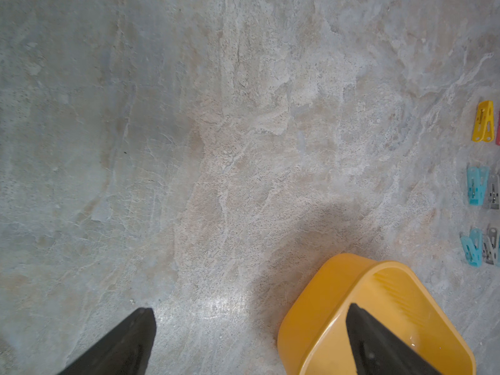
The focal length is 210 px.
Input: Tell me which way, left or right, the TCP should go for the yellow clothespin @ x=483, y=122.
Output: Right.
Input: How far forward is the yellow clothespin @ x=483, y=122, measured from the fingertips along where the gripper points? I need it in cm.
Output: 25.7 cm.
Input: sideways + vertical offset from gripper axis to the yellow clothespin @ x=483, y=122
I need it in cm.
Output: Right 34.0 cm, up 3.8 cm.
